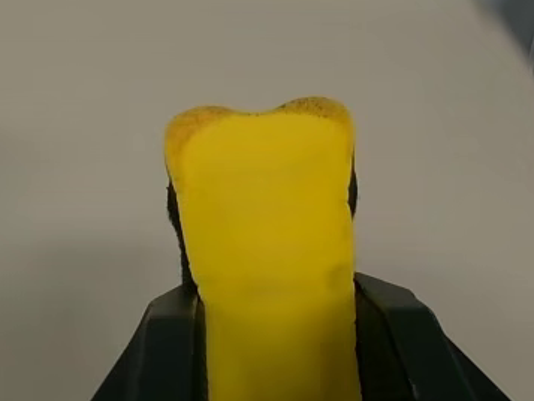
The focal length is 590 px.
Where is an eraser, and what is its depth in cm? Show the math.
Location: (274, 322)
Edge pixels: (205, 316), (355, 305)
Span in pixels = √((355 − 205)² + (316 − 305)²) = 150 px
Physical span ≈ 2.2 cm
Depth = focal length × physical span / span in pixels = 590 × 2.2 / 150 = 8.7 cm
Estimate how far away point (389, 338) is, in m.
0.076
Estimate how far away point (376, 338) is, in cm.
8.1
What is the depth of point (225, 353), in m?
0.085
